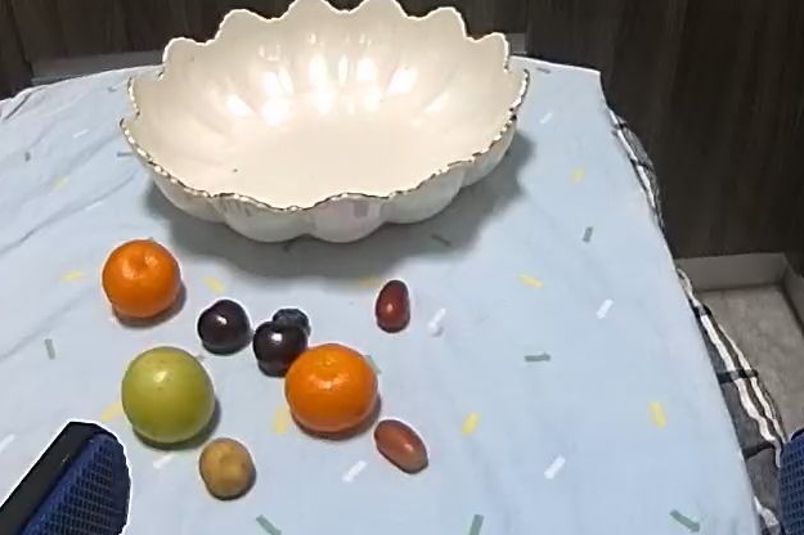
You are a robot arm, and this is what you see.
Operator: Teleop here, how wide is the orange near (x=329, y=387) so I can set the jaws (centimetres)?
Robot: That'd be about 4.6 centimetres.
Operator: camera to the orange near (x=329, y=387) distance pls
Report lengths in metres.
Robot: It's roughly 0.372 metres from the lens.
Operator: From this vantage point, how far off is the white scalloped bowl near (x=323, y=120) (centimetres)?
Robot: Around 62.2 centimetres.
